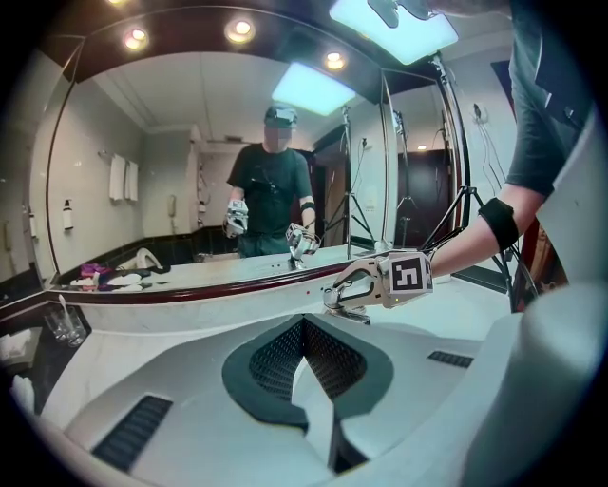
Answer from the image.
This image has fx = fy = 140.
<question>From where this photo was taken, how far away is point x=399, y=163?</question>
<answer>78.2 cm.</answer>
<question>Depth of point x=278, y=211 from the viewer?</question>
<answer>95.1 cm.</answer>
<question>Distance from point x=272, y=270 to point x=405, y=282?</question>
<answer>65.2 cm.</answer>
<question>how much behind point x=353, y=231 is point x=313, y=168</question>
<answer>64.3 cm.</answer>
